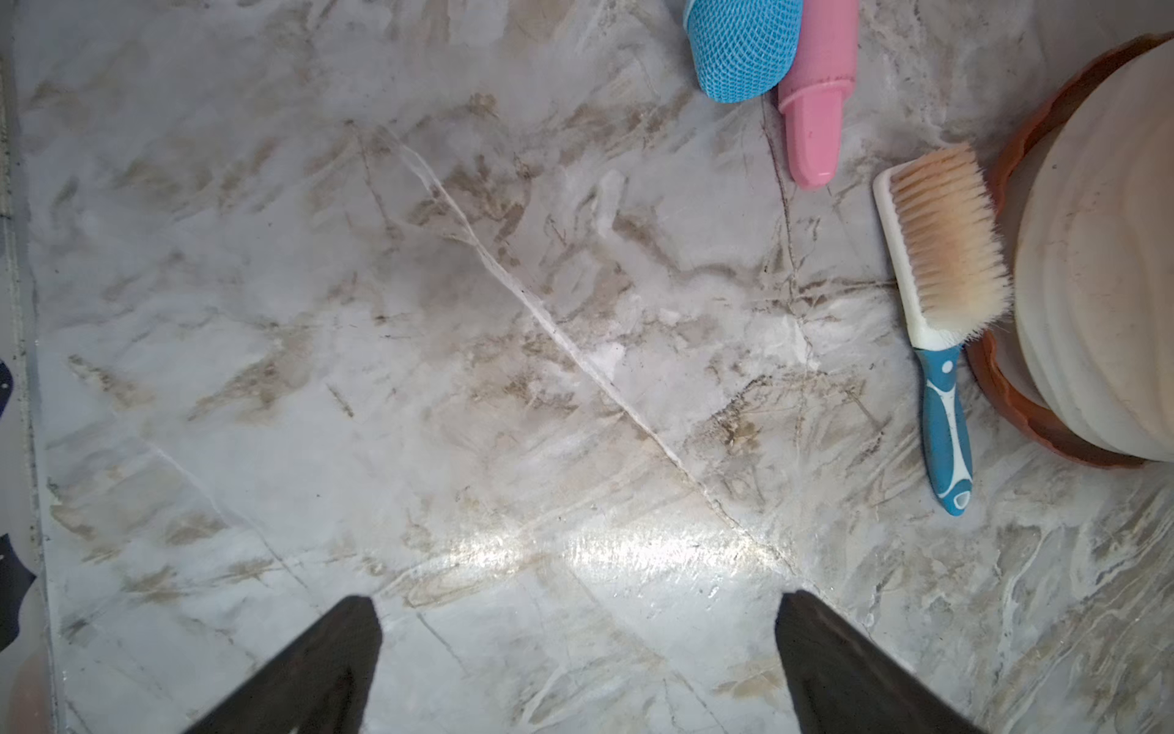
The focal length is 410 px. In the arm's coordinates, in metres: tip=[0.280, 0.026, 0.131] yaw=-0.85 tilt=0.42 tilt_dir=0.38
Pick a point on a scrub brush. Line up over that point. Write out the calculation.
Scrub brush: at (945, 268)
Going straight down, the gripper lands at: (546, 467)
Error right in the image ~ 0.202 m
Error up in the image ~ 0.095 m
Image right, in the arm's axes = (cos(yaw), sin(yaw)) = (cos(-0.85), sin(-0.85)) = (0.660, -0.751)
Image up, in the arm's axes = (-sin(yaw), cos(yaw)) = (0.751, 0.660)
Move = error right * image right + error up * image up = 0.202 * (0.660, -0.751) + 0.095 * (0.751, 0.660) = (0.205, -0.089) m
New position = tip + move = (0.280, 0.026) + (0.205, -0.089) = (0.485, -0.063) m
Distance to move = sqrt(0.205**2 + (-0.089)**2) = 0.223 m
Lined up to begin with (within 0.02 m)? 0.223 >= 0.02, so no
